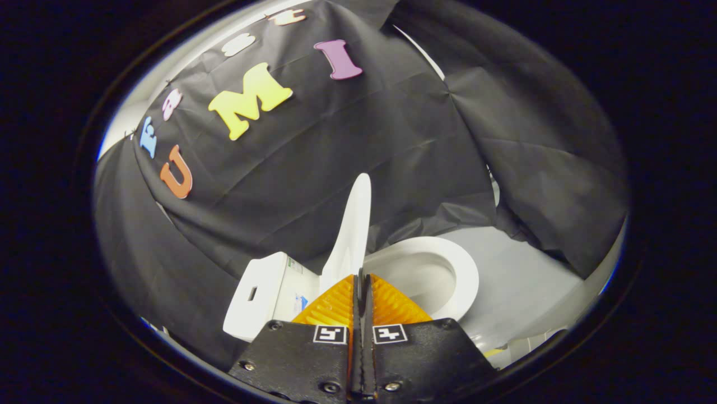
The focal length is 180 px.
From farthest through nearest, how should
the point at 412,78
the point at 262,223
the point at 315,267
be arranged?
the point at 315,267
the point at 262,223
the point at 412,78

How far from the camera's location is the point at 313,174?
0.880 meters

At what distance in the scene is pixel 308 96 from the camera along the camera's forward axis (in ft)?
2.158

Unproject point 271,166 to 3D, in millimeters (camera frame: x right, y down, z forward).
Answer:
(-463, -219, 810)

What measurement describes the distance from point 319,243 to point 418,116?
1.020 m

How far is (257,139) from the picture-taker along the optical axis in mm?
719

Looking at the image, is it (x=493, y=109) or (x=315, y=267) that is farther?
(x=315, y=267)

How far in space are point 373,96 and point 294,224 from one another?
912 mm

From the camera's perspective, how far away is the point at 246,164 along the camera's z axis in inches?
30.39

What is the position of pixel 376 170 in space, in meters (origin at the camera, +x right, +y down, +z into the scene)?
(0.068, -0.200, 0.928)

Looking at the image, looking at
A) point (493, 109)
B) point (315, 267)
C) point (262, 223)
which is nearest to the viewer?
point (493, 109)

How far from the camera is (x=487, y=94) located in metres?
0.419

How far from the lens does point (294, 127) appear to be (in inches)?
28.79

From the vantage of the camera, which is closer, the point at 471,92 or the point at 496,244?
the point at 471,92

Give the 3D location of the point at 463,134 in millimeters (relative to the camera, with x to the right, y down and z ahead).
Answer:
(514, -409, 758)

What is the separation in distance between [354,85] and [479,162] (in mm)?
785

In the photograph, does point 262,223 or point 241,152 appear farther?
point 262,223

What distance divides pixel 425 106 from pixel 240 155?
0.972 meters

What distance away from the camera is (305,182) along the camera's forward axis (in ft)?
2.925

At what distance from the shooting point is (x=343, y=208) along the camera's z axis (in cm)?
101.0

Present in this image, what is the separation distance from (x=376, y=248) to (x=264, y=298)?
0.910 metres

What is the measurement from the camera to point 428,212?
1069mm

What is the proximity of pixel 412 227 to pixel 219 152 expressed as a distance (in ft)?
4.166
